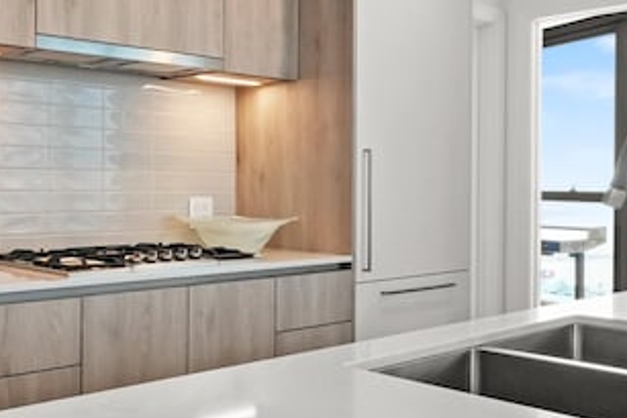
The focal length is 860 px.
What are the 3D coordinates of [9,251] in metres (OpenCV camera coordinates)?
(-1.11, 0.16, 3.03)

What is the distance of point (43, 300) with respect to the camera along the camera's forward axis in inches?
96.3

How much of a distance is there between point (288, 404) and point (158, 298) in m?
1.72

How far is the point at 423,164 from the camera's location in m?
3.88

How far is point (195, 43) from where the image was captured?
10.6ft

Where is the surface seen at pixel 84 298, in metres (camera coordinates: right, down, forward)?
(-0.69, 0.27, 2.56)

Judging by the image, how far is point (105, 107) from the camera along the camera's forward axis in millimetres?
3342

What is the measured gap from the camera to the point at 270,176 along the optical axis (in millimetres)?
3795

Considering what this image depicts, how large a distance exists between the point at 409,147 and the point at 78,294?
1767mm

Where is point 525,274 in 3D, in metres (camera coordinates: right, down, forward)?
(1.35, 0.42, 5.80)

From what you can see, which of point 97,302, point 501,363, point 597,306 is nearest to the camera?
point 501,363

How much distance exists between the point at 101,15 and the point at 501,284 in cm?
375

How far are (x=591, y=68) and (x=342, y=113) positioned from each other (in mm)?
3382

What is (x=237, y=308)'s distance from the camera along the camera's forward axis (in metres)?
3.03

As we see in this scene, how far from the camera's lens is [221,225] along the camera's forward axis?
3.40m

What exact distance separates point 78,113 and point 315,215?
3.52 ft

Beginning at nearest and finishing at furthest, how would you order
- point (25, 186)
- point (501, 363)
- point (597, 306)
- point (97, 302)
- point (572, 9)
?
point (501, 363), point (597, 306), point (97, 302), point (25, 186), point (572, 9)

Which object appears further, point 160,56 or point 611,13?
point 611,13

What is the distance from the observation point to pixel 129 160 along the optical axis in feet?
11.3

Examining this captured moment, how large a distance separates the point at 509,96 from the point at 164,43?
129 inches

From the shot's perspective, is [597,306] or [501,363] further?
[597,306]

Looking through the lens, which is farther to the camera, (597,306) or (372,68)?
(372,68)

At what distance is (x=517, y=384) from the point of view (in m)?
1.69
